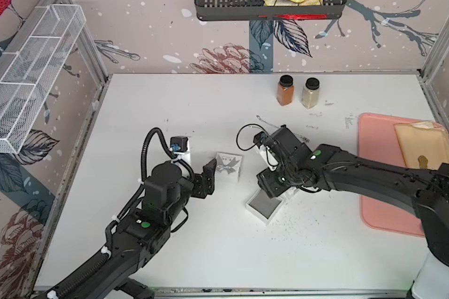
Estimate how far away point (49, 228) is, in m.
0.93
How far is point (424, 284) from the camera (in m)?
0.61
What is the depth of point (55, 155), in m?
1.00
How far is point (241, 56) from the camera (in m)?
1.22
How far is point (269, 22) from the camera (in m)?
1.12
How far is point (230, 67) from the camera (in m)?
1.26
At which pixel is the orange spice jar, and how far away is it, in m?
(285, 90), 1.080 m
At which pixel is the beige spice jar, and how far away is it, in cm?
(310, 92), 107.4 cm
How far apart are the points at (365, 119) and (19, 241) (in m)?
1.01
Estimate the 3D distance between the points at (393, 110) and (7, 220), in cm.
113.6
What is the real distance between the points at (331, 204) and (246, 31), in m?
0.60
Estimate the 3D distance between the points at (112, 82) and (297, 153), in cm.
81.2
